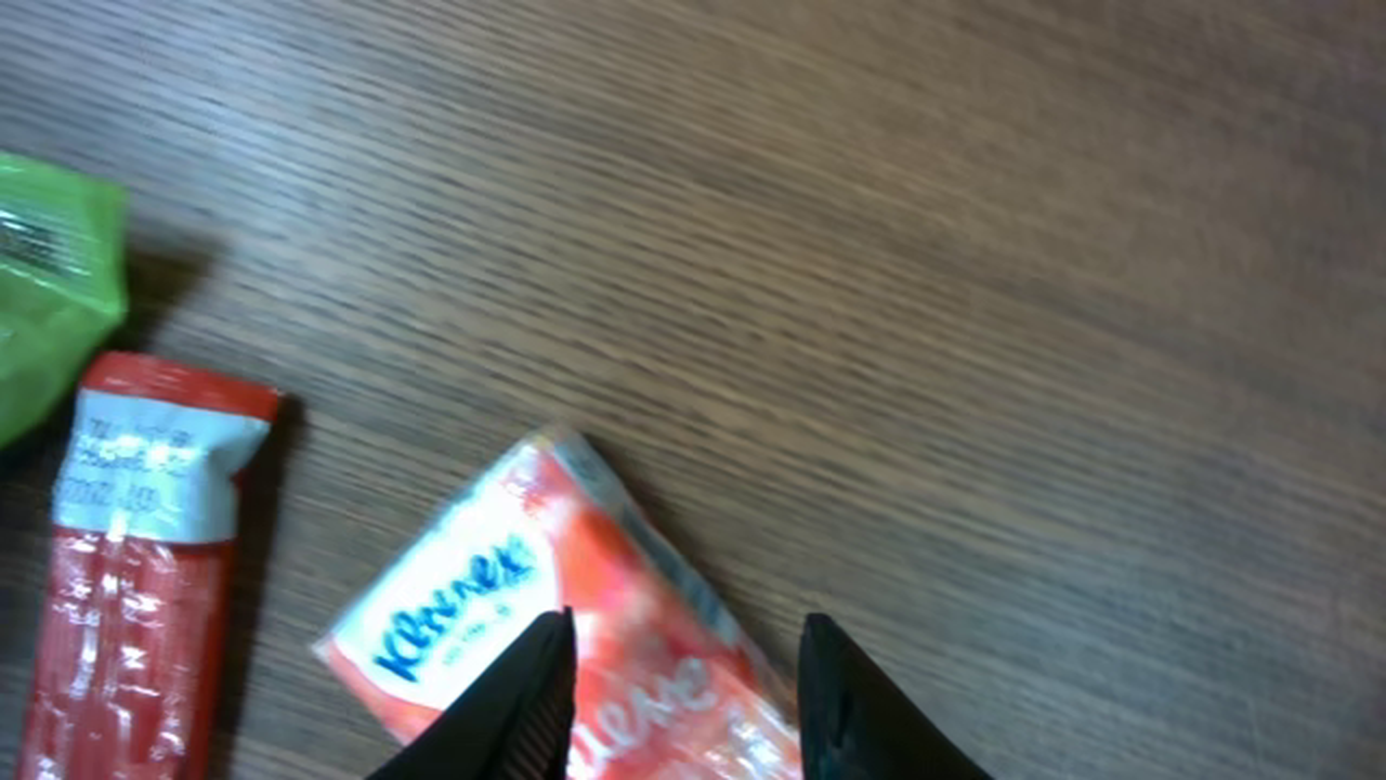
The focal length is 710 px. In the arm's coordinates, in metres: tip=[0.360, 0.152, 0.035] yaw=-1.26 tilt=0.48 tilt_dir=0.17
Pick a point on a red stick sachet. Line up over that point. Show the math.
Red stick sachet: at (170, 425)
Spot straight below the gripper: (677, 611)
Offset right in the image: about -0.090 m
Offset up in the image: about 0.029 m
Image right, in the arm's axes = (cos(yaw), sin(yaw)) = (cos(-1.26), sin(-1.26)) = (0.306, -0.952)
Image up, in the arm's axes = (-sin(yaw), cos(yaw)) = (0.952, 0.306)
Move = offset right * image right + offset up * image up = -0.090 * (0.306, -0.952) + 0.029 * (0.952, 0.306) = (0.000, 0.095) m
New position = tip + move = (0.360, 0.152) + (0.000, 0.095) = (0.360, 0.247) m
Length of the move = sqrt(0.000^2 + 0.095^2) = 0.095 m
Already lined up (within 0.02 m)? 0.095 >= 0.02, so no
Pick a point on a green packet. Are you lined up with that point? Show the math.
Green packet: at (66, 304)
Spot straight below the gripper: (677, 611)
Offset right in the image: about -0.111 m
Offset up in the image: about 0.050 m
Image right, in the arm's axes = (cos(yaw), sin(yaw)) = (cos(-1.26), sin(-1.26)) = (0.306, -0.952)
Image up, in the arm's axes = (-sin(yaw), cos(yaw)) = (0.952, 0.306)
Move = offset right * image right + offset up * image up = -0.111 * (0.306, -0.952) + 0.050 * (0.952, 0.306) = (0.014, 0.121) m
New position = tip + move = (0.360, 0.152) + (0.014, 0.121) = (0.374, 0.273) m
Length of the move = sqrt(0.014^2 + 0.121^2) = 0.122 m
Lined up (within 0.02 m)? 0.122 >= 0.02, so no
